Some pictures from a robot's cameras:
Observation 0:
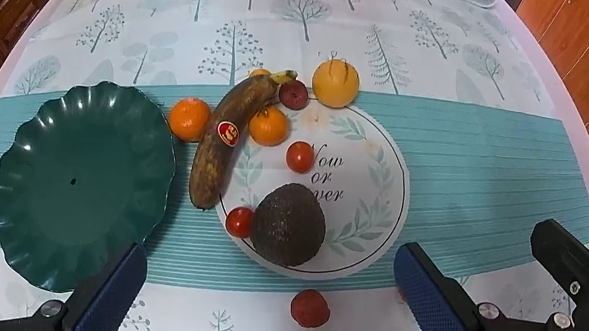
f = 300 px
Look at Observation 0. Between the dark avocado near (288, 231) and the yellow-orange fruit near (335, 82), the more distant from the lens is the yellow-orange fruit.
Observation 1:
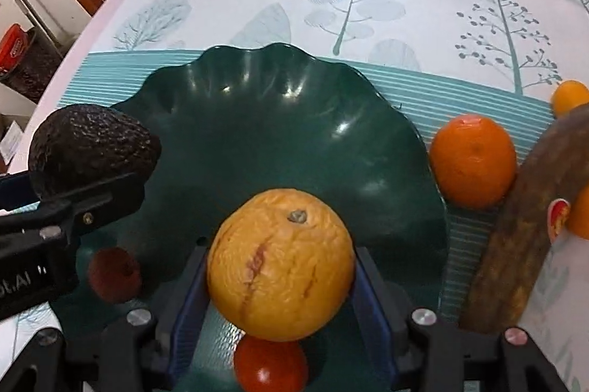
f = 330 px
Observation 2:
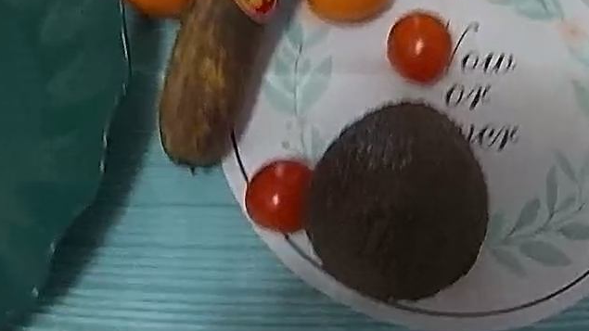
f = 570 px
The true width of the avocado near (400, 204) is 5.9 cm.
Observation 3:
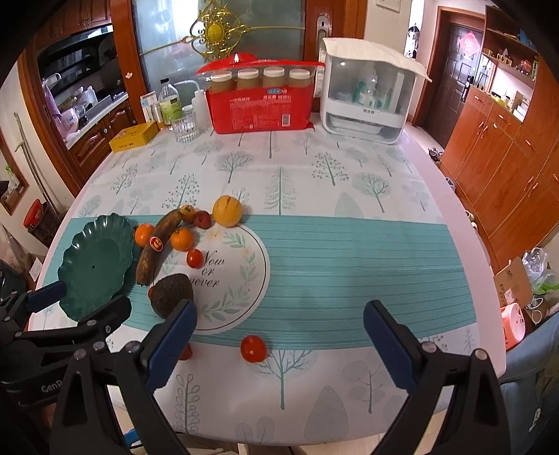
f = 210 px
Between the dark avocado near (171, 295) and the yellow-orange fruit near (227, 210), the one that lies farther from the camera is the yellow-orange fruit.
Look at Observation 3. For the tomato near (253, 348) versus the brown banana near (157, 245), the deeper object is the brown banana.
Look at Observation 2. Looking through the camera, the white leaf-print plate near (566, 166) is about 23.8 cm away.
